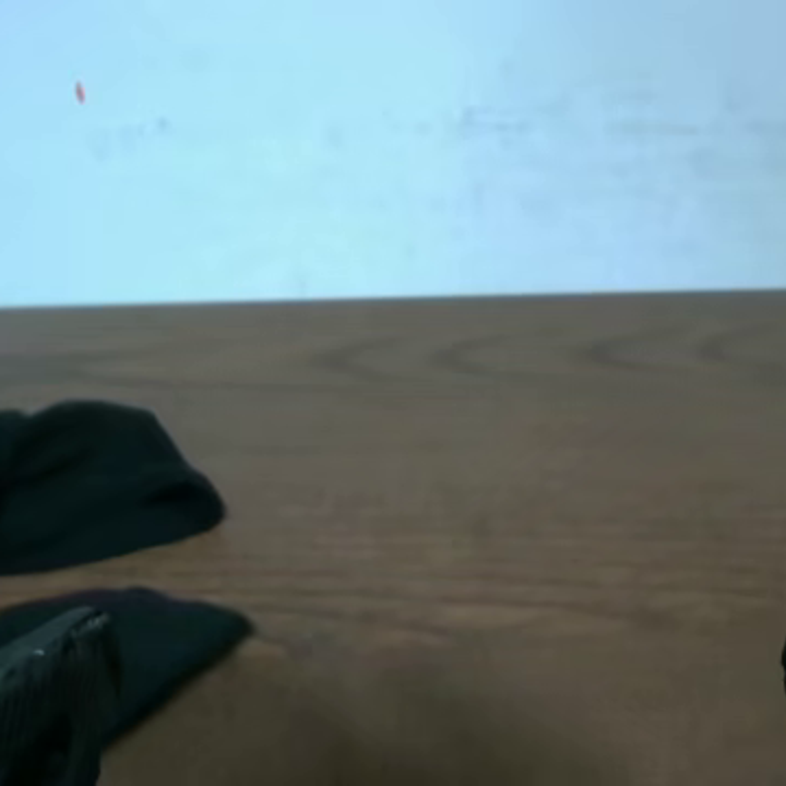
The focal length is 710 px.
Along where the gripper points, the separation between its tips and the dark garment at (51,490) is 233 mm.
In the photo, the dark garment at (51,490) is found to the left of the gripper.
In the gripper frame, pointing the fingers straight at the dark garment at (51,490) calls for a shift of 210 mm left and 133 mm down.
